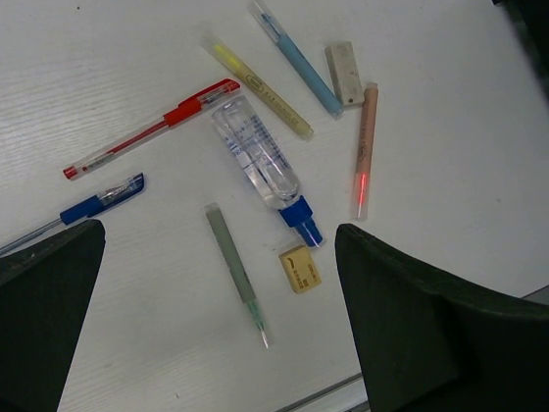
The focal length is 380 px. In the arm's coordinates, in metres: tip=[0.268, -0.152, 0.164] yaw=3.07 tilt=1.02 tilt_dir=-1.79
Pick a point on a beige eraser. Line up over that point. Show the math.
Beige eraser: at (297, 262)
Where the gripper would land: (179, 230)
Offset right in the image ≈ 0.092 m
Offset up in the image ≈ -0.024 m
Image right, in the arm's axes = (cos(yaw), sin(yaw)) = (cos(3.07), sin(3.07)) = (-0.997, 0.072)
Image up, in the arm's axes = (-sin(yaw), cos(yaw)) = (-0.072, -0.997)
Move = offset right · image right + offset up · image up = 0.092 · (-0.997, 0.072) + (-0.024) · (-0.072, -0.997) = (-0.090, 0.031) m
Target = tip + move = (0.268, -0.152) + (-0.090, 0.031) = (0.178, -0.121) m
Length of the move = √((-0.090)² + 0.031²) = 0.095 m
Lined up to begin with (within 0.02 m)? 0.095 ≥ 0.02, so no
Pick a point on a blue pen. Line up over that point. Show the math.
Blue pen: at (96, 204)
Where the gripper would land: (179, 230)
Offset right in the image ≈ -0.060 m
Offset up in the image ≈ 0.019 m
Image right, in the arm's axes = (cos(yaw), sin(yaw)) = (cos(3.07), sin(3.07)) = (-0.997, 0.072)
Image up, in the arm's axes = (-sin(yaw), cos(yaw)) = (-0.072, -0.997)
Move = offset right · image right + offset up · image up = -0.060 · (-0.997, 0.072) + 0.019 · (-0.072, -0.997) = (0.058, -0.023) m
Target = tip + move = (0.268, -0.152) + (0.058, -0.023) = (0.326, -0.175) m
Length of the move = √(0.058² + (-0.023)²) = 0.062 m
Lined up to begin with (within 0.02 m)? 0.062 ≥ 0.02, so no
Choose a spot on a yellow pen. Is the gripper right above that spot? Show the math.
Yellow pen: at (214, 46)
Where the gripper would land: (179, 230)
Offset right in the image ≈ 0.025 m
Offset up in the image ≈ 0.147 m
Image right, in the arm's axes = (cos(yaw), sin(yaw)) = (cos(3.07), sin(3.07)) = (-0.997, 0.072)
Image up, in the arm's axes = (-sin(yaw), cos(yaw)) = (-0.072, -0.997)
Move = offset right · image right + offset up · image up = 0.025 · (-0.997, 0.072) + 0.147 · (-0.072, -0.997) = (-0.036, -0.145) m
Target = tip + move = (0.268, -0.152) + (-0.036, -0.145) = (0.232, -0.297) m
Length of the move = √((-0.036)² + (-0.145)²) = 0.149 m
Lined up (within 0.02 m)? 0.149 ≥ 0.02, so no
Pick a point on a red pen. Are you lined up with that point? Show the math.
Red pen: at (217, 91)
Where the gripper would land: (179, 230)
Offset right in the image ≈ 0.026 m
Offset up in the image ≈ 0.109 m
Image right, in the arm's axes = (cos(yaw), sin(yaw)) = (cos(3.07), sin(3.07)) = (-0.997, 0.072)
Image up, in the arm's axes = (-sin(yaw), cos(yaw)) = (-0.072, -0.997)
Move = offset right · image right + offset up · image up = 0.026 · (-0.997, 0.072) + 0.109 · (-0.072, -0.997) = (-0.034, -0.107) m
Target = tip + move = (0.268, -0.152) + (-0.034, -0.107) = (0.234, -0.259) m
Length of the move = √((-0.034)² + (-0.107)²) = 0.112 m
Lined up (within 0.02 m)? 0.112 ≥ 0.02, so no
